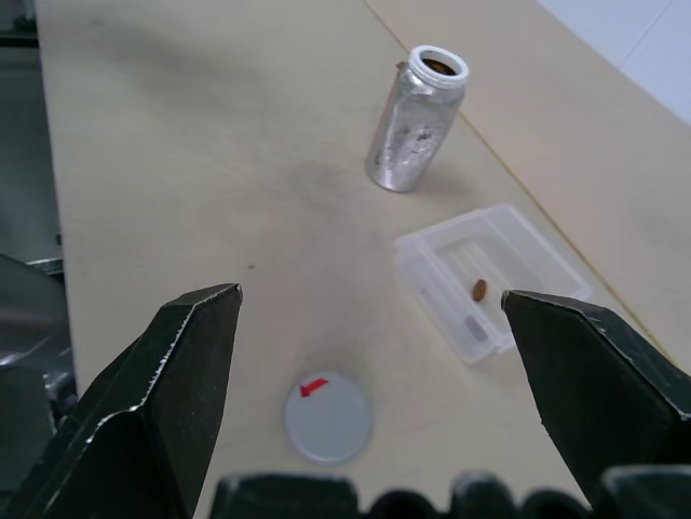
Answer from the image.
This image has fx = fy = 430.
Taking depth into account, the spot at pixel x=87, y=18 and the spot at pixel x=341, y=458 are forty-eight centimetres apart.
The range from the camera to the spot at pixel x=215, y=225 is thirty-one centimetres.
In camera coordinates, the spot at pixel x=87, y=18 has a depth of forty-three centimetres.
